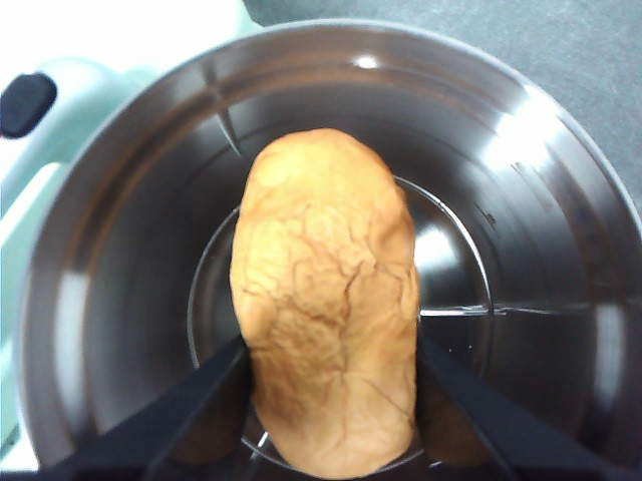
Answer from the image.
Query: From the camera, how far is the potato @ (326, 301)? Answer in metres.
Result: about 0.11 metres
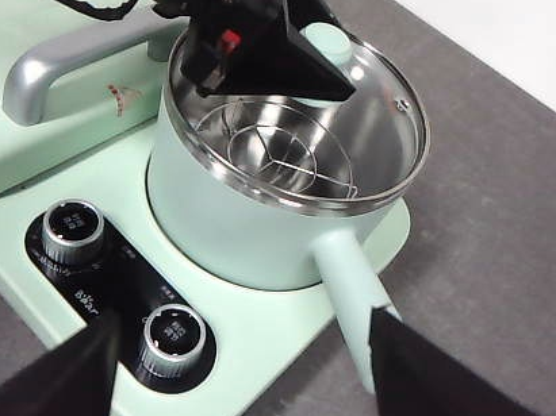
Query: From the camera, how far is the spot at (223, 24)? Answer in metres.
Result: about 0.30 metres
